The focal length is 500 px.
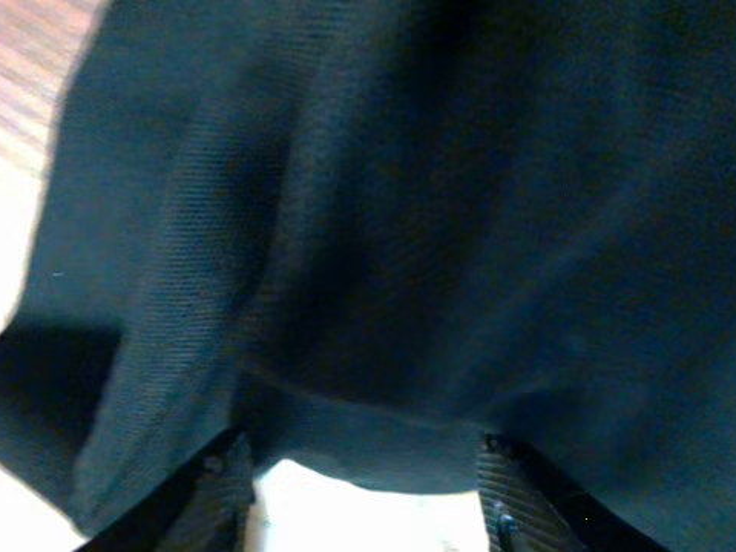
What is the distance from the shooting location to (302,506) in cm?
18.1

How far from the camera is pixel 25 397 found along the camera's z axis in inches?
6.08

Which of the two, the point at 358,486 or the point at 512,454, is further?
the point at 358,486

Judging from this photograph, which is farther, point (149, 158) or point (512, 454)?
point (149, 158)

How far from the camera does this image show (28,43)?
0.417 feet

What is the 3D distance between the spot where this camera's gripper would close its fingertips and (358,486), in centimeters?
8.8

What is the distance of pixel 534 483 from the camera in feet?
0.235

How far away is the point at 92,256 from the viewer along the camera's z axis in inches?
5.85

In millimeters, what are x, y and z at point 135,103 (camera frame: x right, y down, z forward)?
(-62, -46, 132)

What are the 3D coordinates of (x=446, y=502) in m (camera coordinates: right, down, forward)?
(0.028, 0.081, 0.177)

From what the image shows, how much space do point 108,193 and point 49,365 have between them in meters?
0.061

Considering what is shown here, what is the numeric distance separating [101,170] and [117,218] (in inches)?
0.55

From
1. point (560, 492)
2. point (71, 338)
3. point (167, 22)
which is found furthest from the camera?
point (71, 338)

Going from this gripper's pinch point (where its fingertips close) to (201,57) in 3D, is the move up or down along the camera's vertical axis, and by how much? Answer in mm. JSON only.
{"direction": "up", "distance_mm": 89}

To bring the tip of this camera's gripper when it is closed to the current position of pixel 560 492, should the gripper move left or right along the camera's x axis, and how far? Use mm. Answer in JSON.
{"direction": "right", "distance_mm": 29}

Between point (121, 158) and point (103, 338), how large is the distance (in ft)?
0.191

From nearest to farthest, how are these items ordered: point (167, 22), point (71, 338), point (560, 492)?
point (560, 492) < point (167, 22) < point (71, 338)

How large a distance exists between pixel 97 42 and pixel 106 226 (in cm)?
5.0

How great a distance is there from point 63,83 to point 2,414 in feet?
0.336

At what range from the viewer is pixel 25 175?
0.140 metres

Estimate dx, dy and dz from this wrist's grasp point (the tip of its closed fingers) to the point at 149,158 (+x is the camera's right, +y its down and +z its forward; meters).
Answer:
(-0.059, -0.066, 0.042)

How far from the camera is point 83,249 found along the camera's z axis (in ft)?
0.485

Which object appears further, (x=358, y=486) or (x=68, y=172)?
(x=358, y=486)

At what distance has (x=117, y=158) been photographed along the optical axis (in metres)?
0.138

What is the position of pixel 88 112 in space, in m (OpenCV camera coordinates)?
(-0.076, -0.044, 0.133)

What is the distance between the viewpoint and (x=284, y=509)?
0.182m
